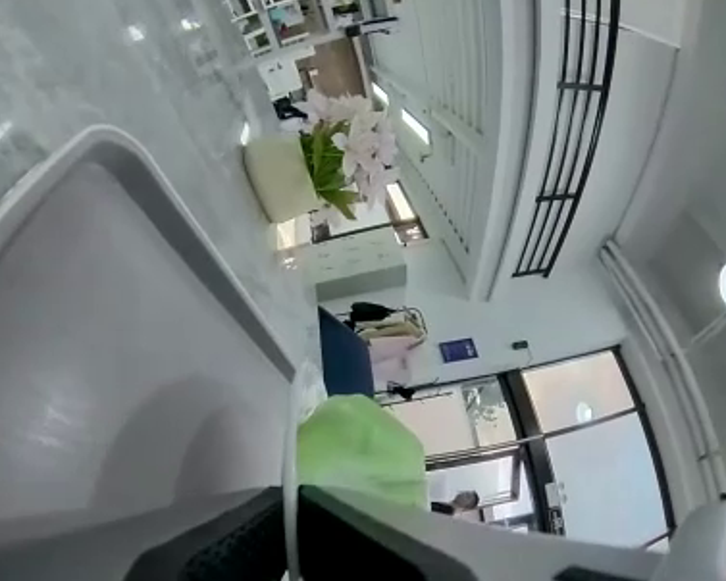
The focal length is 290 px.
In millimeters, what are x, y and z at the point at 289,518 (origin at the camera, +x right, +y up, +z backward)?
(-22, -78, -78)

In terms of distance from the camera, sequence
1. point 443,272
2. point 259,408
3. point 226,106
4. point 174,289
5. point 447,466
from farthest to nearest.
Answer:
1. point 443,272
2. point 447,466
3. point 226,106
4. point 259,408
5. point 174,289

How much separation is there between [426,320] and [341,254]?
1.422 meters

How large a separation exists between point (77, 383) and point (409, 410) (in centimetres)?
342.3

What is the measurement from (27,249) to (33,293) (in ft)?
0.049

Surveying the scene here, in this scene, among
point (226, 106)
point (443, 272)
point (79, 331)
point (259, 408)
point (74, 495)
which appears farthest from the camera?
point (443, 272)

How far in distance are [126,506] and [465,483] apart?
353.7 cm

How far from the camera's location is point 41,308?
57mm

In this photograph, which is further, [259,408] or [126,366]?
[259,408]

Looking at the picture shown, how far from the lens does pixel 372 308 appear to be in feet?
11.319

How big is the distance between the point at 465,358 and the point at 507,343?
1.987 ft

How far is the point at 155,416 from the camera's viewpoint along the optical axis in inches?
3.77

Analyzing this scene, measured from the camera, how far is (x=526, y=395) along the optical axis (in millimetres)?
3210

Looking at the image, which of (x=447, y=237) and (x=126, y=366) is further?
(x=447, y=237)

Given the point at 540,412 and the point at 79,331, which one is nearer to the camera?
the point at 79,331

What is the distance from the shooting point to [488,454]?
9.428 feet

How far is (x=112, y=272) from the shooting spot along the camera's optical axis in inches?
3.63

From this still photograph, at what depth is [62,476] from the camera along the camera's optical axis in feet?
0.151

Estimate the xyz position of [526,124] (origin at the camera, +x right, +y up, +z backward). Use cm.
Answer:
(149.8, 150.5, -245.6)

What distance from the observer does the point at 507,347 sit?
351.4cm

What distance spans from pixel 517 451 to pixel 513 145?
309.5 centimetres

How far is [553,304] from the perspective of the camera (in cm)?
380.9

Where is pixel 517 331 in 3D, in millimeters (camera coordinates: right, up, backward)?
(1968, -466, -3624)
